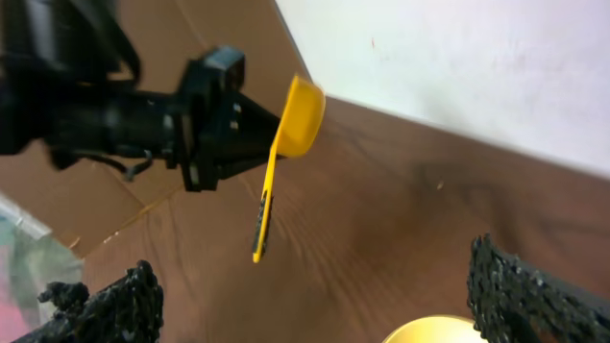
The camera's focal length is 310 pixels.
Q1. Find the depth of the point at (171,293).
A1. 56.0 cm

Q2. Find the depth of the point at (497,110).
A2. 45.6 cm

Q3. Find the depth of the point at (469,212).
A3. 42.1 cm

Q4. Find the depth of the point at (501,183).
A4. 43.3 cm

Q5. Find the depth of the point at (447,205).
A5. 44.6 cm

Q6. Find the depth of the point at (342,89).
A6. 82.6 cm

